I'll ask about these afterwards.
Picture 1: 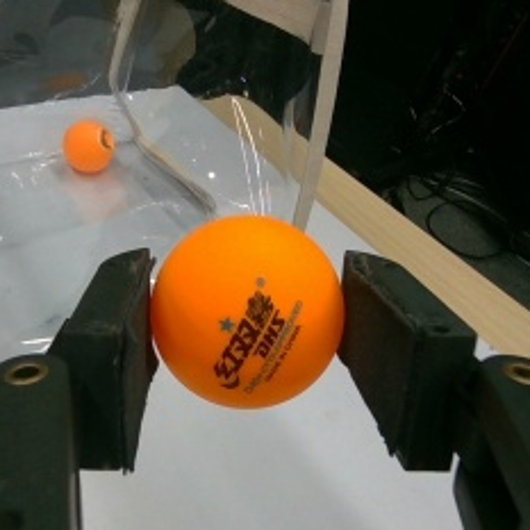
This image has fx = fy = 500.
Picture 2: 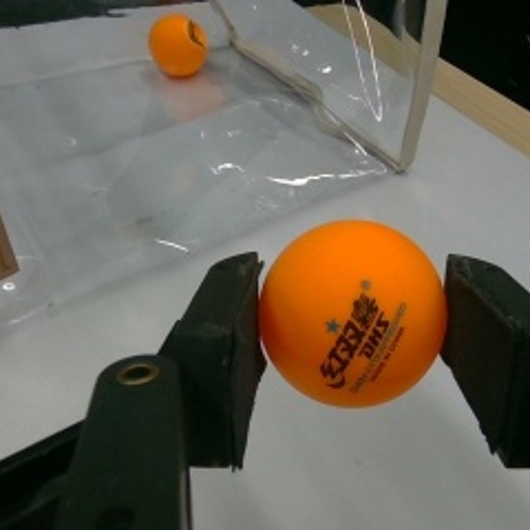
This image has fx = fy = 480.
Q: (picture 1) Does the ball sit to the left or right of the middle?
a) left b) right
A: a) left
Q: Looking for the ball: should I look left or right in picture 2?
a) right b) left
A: a) right
